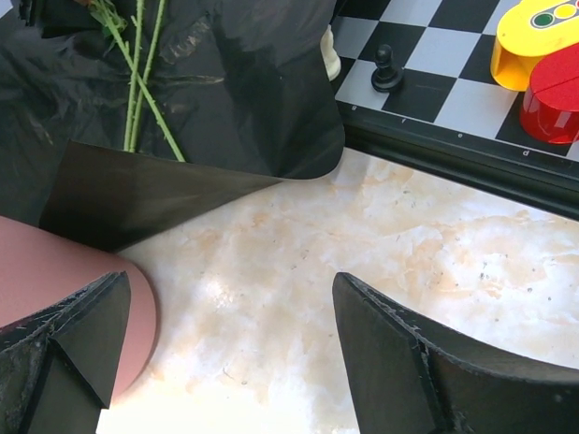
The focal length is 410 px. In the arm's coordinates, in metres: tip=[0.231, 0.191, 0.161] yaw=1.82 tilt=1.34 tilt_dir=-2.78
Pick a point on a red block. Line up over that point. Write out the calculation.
Red block: pixel (578, 103)
Where the gripper would land: (323, 343)
Offset right in the image ≈ 0.151 m
Offset up in the image ≈ 0.092 m
Image right, in the arm's axes = (cos(yaw), sin(yaw)) = (cos(1.82), sin(1.82)) = (-0.247, 0.969)
Image up, in the arm's axes = (-sin(yaw), cos(yaw)) = (-0.969, -0.247)
Move = offset right × image right + offset up × image up = 0.151 × (-0.247, 0.969) + 0.092 × (-0.969, -0.247) = (-0.126, 0.124) m
New position = tip + move = (0.231, 0.191) + (-0.126, 0.124) = (0.105, 0.315) m
Length of the move = √((-0.126)² + 0.124²) = 0.177 m
Lined up to begin with (within 0.02 m)? 0.177 ≥ 0.02, so no
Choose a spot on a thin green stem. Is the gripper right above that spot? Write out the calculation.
Thin green stem: pixel (135, 134)
Where the gripper would land: (323, 343)
Offset right in the image ≈ -0.168 m
Offset up in the image ≈ 0.214 m
Image right, in the arm's axes = (cos(yaw), sin(yaw)) = (cos(1.82), sin(1.82)) = (-0.247, 0.969)
Image up, in the arm's axes = (-sin(yaw), cos(yaw)) = (-0.969, -0.247)
Move = offset right × image right + offset up × image up = -0.168 × (-0.247, 0.969) + 0.214 × (-0.969, -0.247) = (-0.166, -0.216) m
New position = tip + move = (0.231, 0.191) + (-0.166, -0.216) = (0.065, -0.025) m
Length of the move = √((-0.166)² + (-0.216)²) = 0.272 m
Lined up (within 0.02 m)? 0.272 ≥ 0.02, so no
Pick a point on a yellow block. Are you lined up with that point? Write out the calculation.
Yellow block: pixel (545, 23)
Where the gripper would land: (323, 343)
Offset right in the image ≈ 0.152 m
Offset up in the image ≈ 0.144 m
Image right, in the arm's axes = (cos(yaw), sin(yaw)) = (cos(1.82), sin(1.82)) = (-0.247, 0.969)
Image up, in the arm's axes = (-sin(yaw), cos(yaw)) = (-0.969, -0.247)
Move = offset right × image right + offset up × image up = 0.152 × (-0.247, 0.969) + 0.144 × (-0.969, -0.247) = (-0.177, 0.112) m
New position = tip + move = (0.231, 0.191) + (-0.177, 0.112) = (0.054, 0.303) m
Length of the move = √((-0.177)² + 0.112²) = 0.209 m
Lined up (within 0.02 m)? 0.209 ≥ 0.02, so no
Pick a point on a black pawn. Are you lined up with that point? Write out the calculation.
Black pawn: pixel (388, 75)
Where the gripper would land: (323, 343)
Offset right in the image ≈ 0.071 m
Offset up in the image ≈ 0.159 m
Image right, in the arm's axes = (cos(yaw), sin(yaw)) = (cos(1.82), sin(1.82)) = (-0.247, 0.969)
Image up, in the arm's axes = (-sin(yaw), cos(yaw)) = (-0.969, -0.247)
Move = offset right × image right + offset up × image up = 0.071 × (-0.247, 0.969) + 0.159 × (-0.969, -0.247) = (-0.172, 0.030) m
New position = tip + move = (0.231, 0.191) + (-0.172, 0.030) = (0.059, 0.221) m
Length of the move = √((-0.172)² + 0.030²) = 0.175 m
Lined up (within 0.02 m)? 0.175 ≥ 0.02, so no
